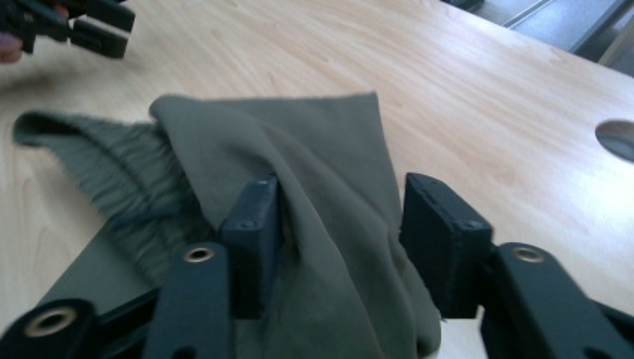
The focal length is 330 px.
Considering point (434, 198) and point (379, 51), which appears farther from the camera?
point (379, 51)

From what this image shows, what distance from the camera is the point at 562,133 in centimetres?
26.2

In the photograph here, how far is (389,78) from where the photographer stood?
1.036 feet

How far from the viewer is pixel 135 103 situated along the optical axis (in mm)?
313

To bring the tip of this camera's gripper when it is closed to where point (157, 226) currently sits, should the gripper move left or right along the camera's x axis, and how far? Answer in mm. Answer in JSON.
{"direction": "left", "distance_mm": 107}

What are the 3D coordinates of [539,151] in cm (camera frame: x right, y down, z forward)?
(17.4, -2.1, 25.2)

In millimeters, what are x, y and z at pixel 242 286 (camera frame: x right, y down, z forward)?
(-17, 24, 74)

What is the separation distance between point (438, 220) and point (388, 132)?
7.94 inches

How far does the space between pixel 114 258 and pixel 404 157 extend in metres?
0.21

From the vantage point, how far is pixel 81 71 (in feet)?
1.15

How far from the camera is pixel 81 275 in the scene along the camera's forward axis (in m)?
0.20

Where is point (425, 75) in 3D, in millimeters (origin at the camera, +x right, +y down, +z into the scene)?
(106, -101, 316)

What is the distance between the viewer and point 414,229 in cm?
9.4

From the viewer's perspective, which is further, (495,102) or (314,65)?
(314,65)

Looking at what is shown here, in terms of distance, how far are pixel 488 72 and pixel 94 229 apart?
1.194ft

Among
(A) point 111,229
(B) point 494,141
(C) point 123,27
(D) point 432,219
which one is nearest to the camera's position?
(D) point 432,219

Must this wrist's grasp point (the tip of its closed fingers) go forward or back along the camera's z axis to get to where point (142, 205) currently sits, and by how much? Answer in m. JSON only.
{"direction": "forward", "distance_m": 0.085}

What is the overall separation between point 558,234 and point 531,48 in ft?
0.73

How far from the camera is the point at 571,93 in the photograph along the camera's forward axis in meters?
0.29

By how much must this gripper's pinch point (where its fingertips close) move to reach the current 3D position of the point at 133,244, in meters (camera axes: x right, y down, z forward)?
(-0.119, 0.033, 0.084)

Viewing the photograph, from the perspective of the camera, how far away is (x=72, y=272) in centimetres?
19.7

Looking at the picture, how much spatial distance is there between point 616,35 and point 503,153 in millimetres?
1534

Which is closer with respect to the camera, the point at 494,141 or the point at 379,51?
the point at 494,141

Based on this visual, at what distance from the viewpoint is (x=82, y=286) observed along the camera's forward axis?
19.1 centimetres

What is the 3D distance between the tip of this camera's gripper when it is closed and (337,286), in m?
0.05

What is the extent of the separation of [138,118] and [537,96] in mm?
365

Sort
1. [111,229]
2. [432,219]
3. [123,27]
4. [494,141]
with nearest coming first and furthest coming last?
1. [432,219]
2. [111,229]
3. [494,141]
4. [123,27]
